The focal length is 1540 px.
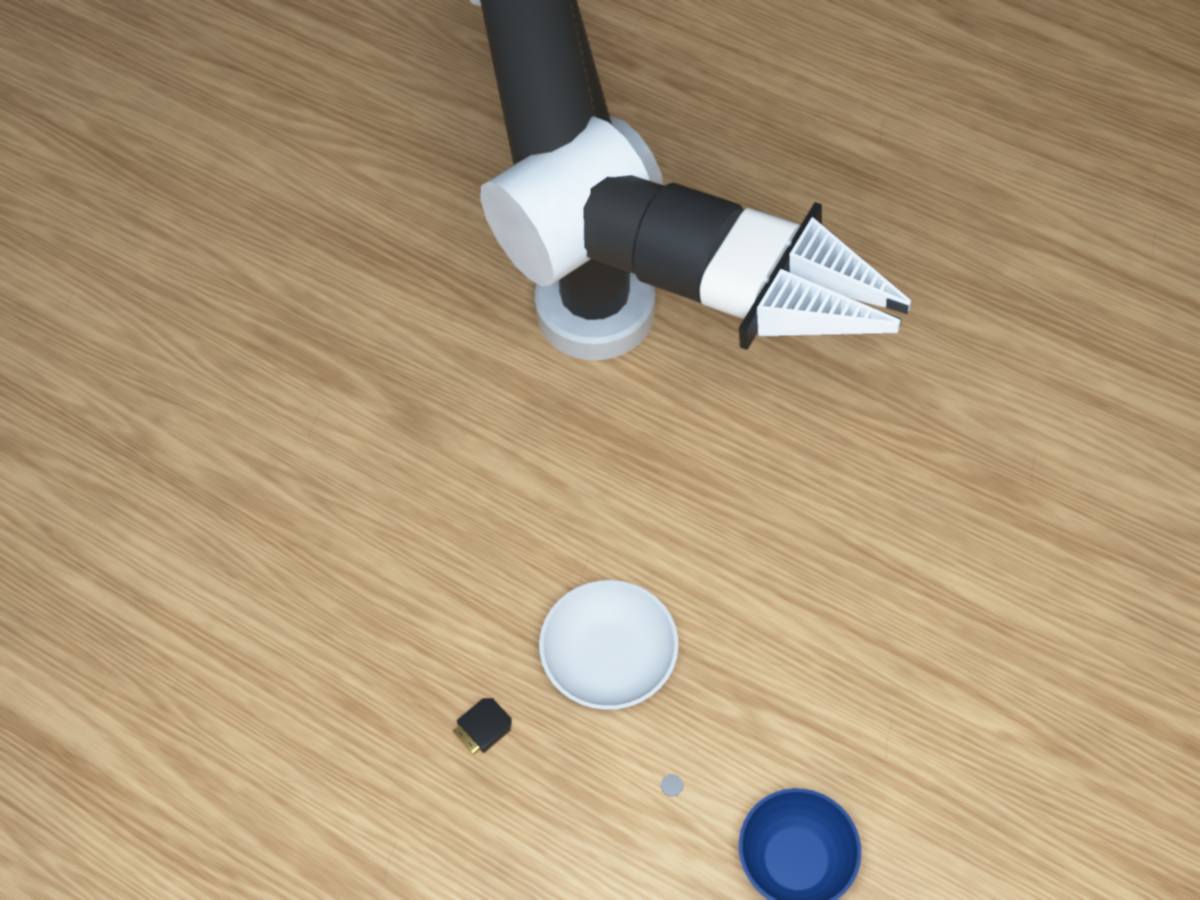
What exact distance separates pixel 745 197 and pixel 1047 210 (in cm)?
29.3

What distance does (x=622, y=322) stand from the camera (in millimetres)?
1400

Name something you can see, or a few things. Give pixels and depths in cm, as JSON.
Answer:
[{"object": "coin", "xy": [672, 785], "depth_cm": 121.7}, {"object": "bowl", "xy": [799, 846], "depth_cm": 118.9}]

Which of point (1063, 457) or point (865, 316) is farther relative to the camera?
point (1063, 457)

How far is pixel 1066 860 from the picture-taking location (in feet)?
3.880

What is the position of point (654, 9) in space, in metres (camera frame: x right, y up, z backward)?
(0.058, 0.470, -1.645)

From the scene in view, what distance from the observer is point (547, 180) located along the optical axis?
3.436 feet

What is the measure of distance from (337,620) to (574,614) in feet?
0.657

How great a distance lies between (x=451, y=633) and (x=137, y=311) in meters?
0.458

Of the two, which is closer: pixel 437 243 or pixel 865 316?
pixel 865 316

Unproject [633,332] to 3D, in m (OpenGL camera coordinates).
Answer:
(0.030, 0.107, -1.401)

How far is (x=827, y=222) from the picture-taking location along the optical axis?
4.909 ft

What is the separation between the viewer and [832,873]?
1.174 meters

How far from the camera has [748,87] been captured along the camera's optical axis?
1586 mm

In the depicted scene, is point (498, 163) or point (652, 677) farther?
point (498, 163)

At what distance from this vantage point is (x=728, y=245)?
1028mm

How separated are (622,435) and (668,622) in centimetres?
19.8

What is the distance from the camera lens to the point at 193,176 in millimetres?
1544
